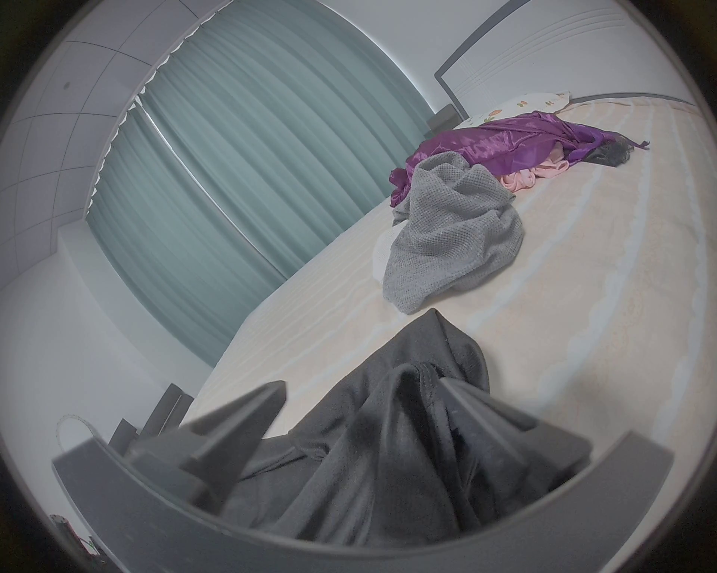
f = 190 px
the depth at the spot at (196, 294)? 150cm
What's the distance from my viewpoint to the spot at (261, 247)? 138cm
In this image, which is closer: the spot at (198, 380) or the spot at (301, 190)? the spot at (301, 190)
